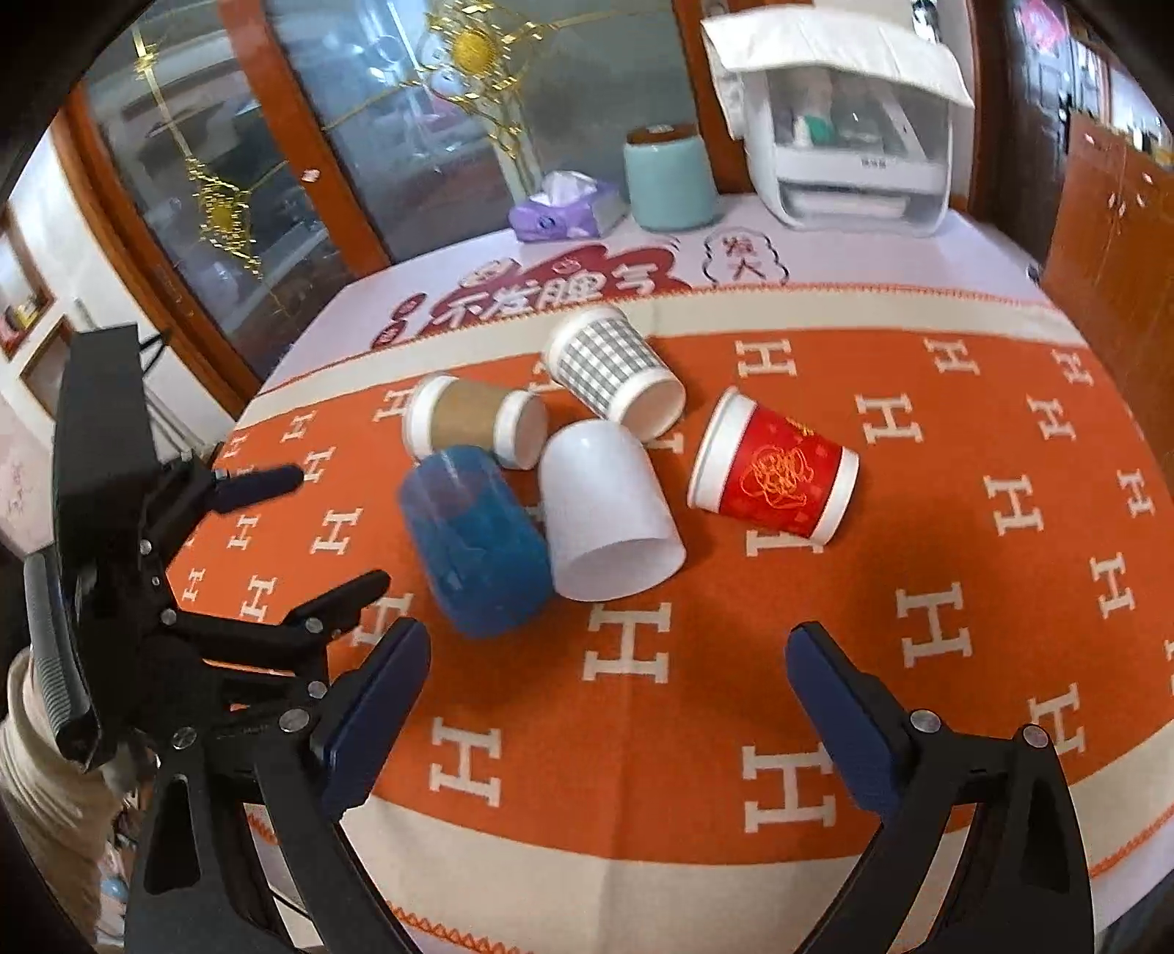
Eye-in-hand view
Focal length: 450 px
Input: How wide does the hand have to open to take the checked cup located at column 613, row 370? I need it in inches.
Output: 2.3 inches
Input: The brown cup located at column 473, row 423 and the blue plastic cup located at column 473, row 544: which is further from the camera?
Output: The brown cup
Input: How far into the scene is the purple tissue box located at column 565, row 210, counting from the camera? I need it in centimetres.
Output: 50.1 centimetres
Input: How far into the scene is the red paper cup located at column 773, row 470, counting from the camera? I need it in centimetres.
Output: 20.8 centimetres
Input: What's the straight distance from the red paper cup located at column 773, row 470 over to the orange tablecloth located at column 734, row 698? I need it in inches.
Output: 4.5 inches
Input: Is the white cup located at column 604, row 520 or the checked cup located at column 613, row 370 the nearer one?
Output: The white cup
